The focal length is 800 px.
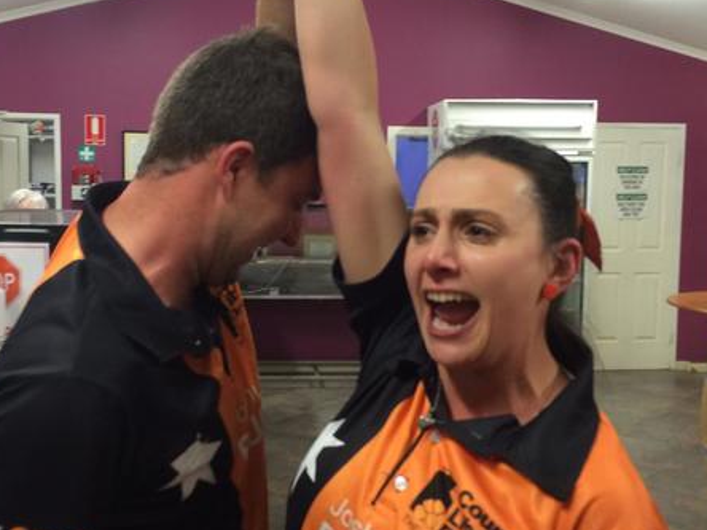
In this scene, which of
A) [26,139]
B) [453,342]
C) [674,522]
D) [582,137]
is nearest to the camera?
[453,342]

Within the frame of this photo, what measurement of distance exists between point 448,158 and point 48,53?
21.5 feet

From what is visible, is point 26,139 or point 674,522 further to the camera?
point 26,139

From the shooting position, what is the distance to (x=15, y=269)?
5.19 ft

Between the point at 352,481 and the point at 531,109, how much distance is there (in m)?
5.80

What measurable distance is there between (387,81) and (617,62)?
80.0 inches

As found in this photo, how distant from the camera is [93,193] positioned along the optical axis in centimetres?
117

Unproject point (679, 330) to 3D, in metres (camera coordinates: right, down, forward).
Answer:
(2.97, 0.60, 7.48)

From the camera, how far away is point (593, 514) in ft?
3.21

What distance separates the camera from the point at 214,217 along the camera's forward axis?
1088mm

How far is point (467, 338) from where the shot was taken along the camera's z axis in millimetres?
1095

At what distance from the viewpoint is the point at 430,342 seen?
3.69 feet

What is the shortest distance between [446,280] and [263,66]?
393mm

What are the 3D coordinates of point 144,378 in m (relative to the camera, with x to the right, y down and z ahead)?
(-0.26, 0.14, 0.97)

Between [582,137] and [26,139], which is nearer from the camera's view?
[582,137]

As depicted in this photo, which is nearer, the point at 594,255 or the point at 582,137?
the point at 594,255

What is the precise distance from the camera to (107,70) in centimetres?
693

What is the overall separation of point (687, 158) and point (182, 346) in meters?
7.13

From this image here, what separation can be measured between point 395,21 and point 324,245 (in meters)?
2.11

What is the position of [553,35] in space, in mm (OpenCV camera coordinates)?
(1754, -2017, 7168)

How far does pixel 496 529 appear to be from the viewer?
1.02 meters

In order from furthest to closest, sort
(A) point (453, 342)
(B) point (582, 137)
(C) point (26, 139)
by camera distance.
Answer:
(C) point (26, 139) → (B) point (582, 137) → (A) point (453, 342)

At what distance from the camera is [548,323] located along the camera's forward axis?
49.3 inches
